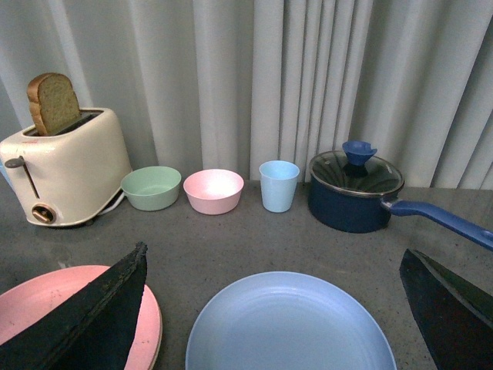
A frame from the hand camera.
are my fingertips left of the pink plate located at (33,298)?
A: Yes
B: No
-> B
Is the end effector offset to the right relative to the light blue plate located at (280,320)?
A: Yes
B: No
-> B
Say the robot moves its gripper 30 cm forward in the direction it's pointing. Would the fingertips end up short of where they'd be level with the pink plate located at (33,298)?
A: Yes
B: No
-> B
